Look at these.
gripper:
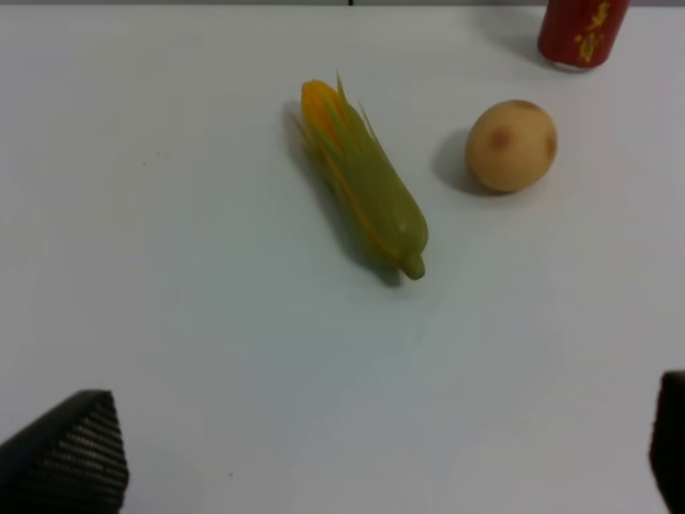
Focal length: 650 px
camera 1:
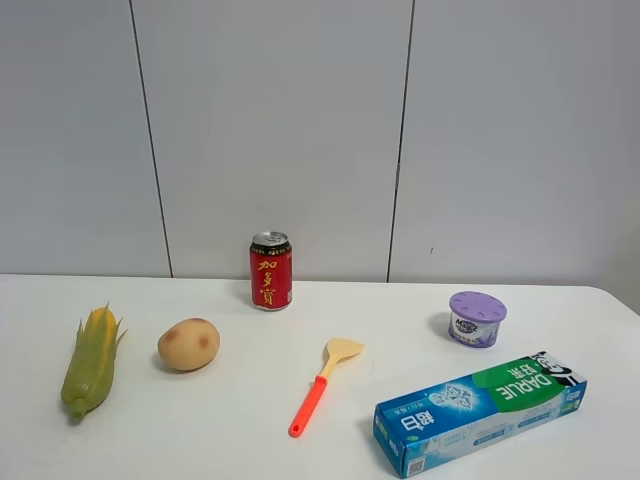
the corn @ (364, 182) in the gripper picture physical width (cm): 4.7
